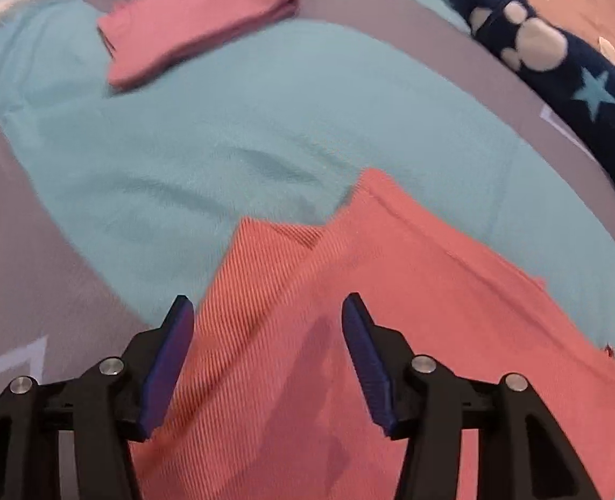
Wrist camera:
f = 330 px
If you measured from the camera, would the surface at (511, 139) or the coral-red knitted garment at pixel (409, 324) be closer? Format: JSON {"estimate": "coral-red knitted garment at pixel (409, 324)"}
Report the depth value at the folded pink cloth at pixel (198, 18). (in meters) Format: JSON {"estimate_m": 0.253}
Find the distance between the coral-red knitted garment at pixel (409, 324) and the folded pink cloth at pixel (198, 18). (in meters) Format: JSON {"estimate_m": 0.318}
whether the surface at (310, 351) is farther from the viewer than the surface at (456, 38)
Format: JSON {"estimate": false}
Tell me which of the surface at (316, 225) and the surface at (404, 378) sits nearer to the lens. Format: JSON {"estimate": "surface at (404, 378)"}
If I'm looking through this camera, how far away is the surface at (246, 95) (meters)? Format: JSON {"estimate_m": 0.196}
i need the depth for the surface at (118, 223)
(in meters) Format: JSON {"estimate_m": 0.159}
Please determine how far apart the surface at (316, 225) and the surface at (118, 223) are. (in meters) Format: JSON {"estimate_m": 0.107}
